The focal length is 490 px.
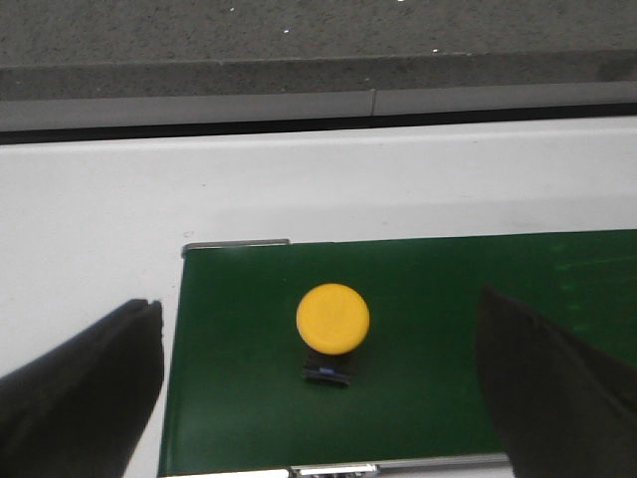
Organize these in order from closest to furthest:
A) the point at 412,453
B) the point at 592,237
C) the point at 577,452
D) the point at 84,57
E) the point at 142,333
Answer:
the point at 577,452
the point at 142,333
the point at 412,453
the point at 592,237
the point at 84,57

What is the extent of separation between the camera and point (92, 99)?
0.460 metres

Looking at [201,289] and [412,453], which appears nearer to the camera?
[412,453]

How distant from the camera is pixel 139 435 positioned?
105 millimetres

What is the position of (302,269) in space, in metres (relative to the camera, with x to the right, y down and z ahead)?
(-0.012, 0.036, 0.352)

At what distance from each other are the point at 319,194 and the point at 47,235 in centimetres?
24.8

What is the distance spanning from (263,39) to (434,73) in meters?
0.157

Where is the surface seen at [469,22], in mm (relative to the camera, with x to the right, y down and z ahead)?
(137, -179, 451)

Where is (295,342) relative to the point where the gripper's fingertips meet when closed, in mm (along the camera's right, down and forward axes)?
(-16, 48, 208)

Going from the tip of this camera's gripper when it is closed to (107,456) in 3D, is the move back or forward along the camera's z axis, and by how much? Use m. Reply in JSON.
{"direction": "back", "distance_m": 0.026}

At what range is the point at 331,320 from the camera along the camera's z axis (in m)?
0.266

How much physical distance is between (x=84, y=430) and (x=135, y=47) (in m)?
0.416

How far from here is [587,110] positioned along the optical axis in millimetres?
510

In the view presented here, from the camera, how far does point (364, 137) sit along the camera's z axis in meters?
0.504

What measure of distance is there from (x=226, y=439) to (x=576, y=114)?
0.458 metres

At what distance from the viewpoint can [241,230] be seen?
0.445 m

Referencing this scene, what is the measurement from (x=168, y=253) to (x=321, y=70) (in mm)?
211

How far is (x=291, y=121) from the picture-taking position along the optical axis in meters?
0.511

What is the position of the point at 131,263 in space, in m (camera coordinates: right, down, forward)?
(-0.162, 0.039, 0.428)

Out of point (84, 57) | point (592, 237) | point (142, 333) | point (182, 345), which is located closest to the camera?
point (142, 333)

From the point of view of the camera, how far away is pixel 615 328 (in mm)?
329

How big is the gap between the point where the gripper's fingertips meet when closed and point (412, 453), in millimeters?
208

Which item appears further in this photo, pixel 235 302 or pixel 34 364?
pixel 235 302

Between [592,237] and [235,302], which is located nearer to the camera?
[235,302]

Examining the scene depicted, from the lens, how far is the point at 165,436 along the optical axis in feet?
0.975

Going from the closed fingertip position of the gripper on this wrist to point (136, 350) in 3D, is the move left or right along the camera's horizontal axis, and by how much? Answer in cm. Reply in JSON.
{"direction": "left", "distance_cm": 3.7}

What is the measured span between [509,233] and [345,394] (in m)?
0.229
